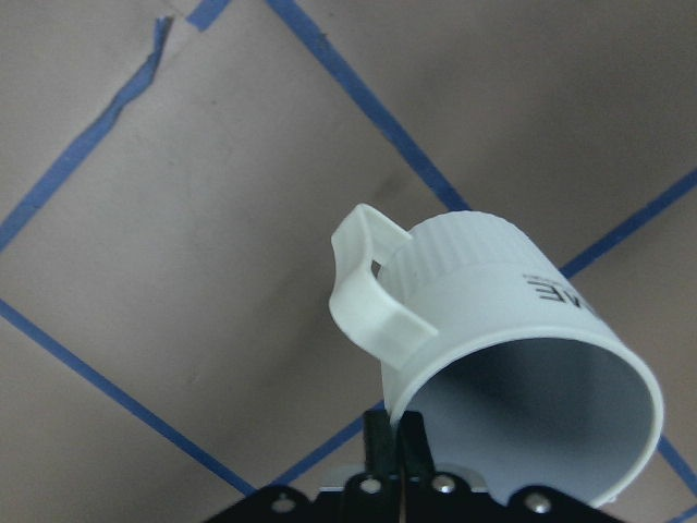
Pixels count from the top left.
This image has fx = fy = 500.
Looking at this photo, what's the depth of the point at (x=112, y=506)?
~14.5 inches

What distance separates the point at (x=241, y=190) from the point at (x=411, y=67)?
~4.6 inches

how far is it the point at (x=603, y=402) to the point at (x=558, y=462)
~1.1 inches

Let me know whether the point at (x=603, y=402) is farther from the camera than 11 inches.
Nope

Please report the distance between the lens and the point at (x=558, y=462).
~7.2 inches

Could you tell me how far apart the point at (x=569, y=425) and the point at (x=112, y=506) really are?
~13.2 inches

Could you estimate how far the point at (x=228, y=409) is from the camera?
~13.6 inches

